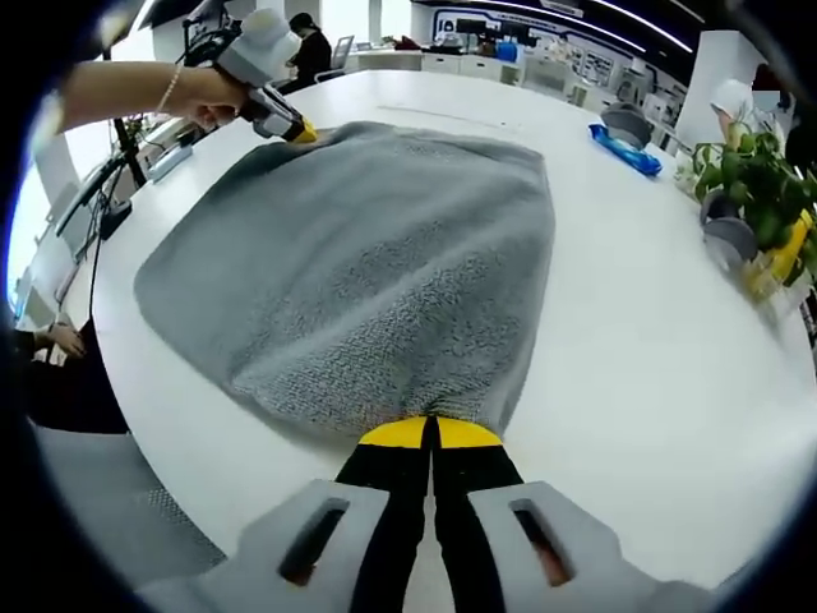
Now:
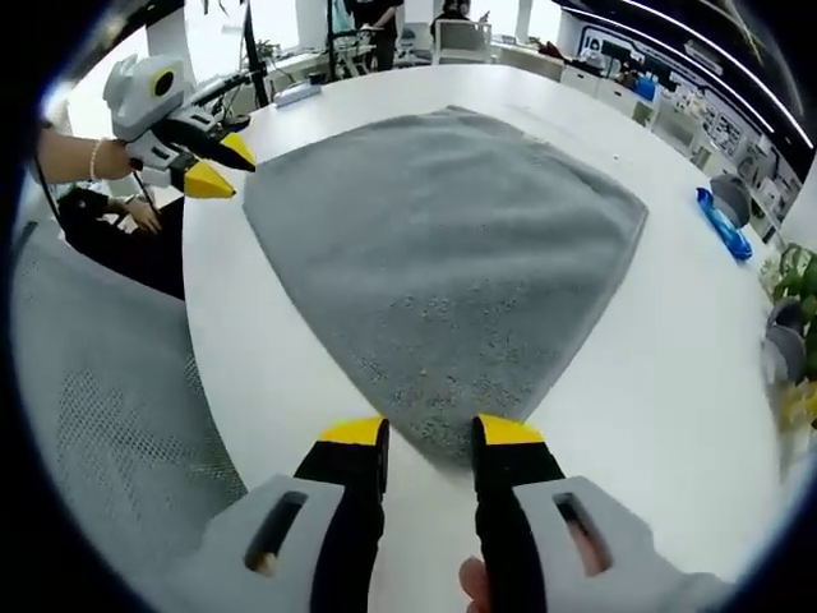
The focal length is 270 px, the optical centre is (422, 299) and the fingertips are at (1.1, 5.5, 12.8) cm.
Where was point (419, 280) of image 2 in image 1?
[359, 313]
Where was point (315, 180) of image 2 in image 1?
[209, 249]
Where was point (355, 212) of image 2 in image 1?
[259, 271]
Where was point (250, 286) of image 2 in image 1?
[183, 399]
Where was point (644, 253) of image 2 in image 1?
[562, 200]
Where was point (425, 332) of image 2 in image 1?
[388, 355]
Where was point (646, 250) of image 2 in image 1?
[563, 197]
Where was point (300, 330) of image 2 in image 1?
[249, 423]
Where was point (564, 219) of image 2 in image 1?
[478, 196]
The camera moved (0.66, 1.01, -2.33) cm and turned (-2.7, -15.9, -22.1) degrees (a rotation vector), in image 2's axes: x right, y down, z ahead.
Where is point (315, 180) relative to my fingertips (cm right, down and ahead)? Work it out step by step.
Same point in image 1: (209, 249)
Lens distortion: too large to triangulate
Depth: about 24.4 cm
Right of the camera: about -11.0 cm
Down from the camera: about -12.2 cm
From the fingertips = (right, down, depth) - fingertips = (-11.0, -12.2, 24.4) - (1.1, 5.5, 12.8) = (-12.1, -17.7, 11.6) cm
Would the fingertips close on that exact spot? no
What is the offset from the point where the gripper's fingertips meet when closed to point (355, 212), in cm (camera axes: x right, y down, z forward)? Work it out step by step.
Same point in image 1: (259, 271)
Lens distortion: too large to triangulate
Depth: about 21.5 cm
Right of the camera: about -5.6 cm
Down from the camera: about -7.3 cm
From the fingertips = (right, down, depth) - fingertips = (-5.6, -7.3, 21.5) - (1.1, 5.5, 12.8) = (-6.7, -12.8, 8.7) cm
Would the fingertips close on that exact spot? no
